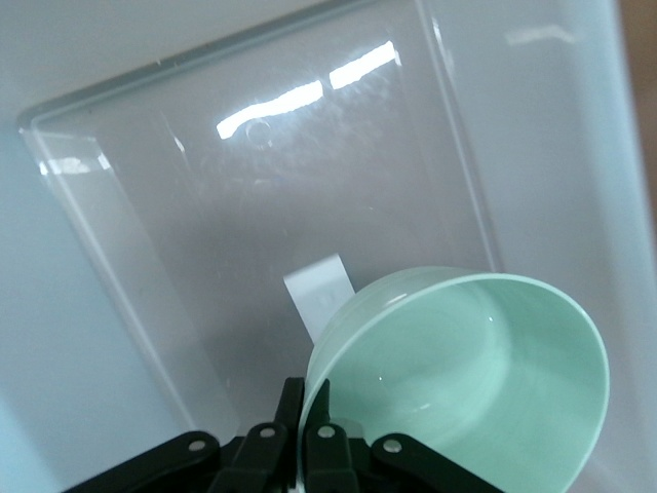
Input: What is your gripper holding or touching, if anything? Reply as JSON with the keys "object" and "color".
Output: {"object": "cup", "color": "light green"}
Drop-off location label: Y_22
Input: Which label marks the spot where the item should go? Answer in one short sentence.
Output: The item should go to the spot labelled Y_22.
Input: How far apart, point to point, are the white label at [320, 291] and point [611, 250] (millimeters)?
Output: 186
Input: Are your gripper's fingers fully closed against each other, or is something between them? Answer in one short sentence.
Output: They aren't fully closed against each other, as the wall of an object is between them.
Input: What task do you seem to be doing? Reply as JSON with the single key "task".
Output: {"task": "picking up or placing a cup in a plastic bin"}
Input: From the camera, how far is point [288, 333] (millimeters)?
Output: 237
